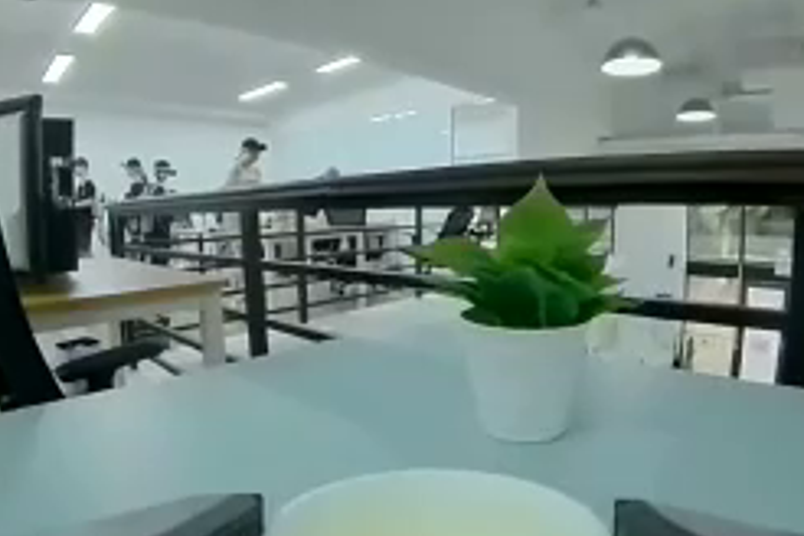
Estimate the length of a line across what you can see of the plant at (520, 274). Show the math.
Real size ≈ 12.0 cm
Edge pixels: (468, 304), (599, 230)
Size in the image = sqrt((599 - 468)^2 + (304 - 230)^2) = 150 px
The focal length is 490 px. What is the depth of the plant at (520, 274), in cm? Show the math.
Depth = focal length * real size / size in the image = 490 * 12.0 / 150 = 39.2 cm
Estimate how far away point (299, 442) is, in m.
0.398
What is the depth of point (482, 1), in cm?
494.4
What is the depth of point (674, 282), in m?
7.820
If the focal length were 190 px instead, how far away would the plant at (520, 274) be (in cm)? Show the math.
Depth = focal length * real size / size in the image = 190 * 12.0 / 150 = 15.2 cm
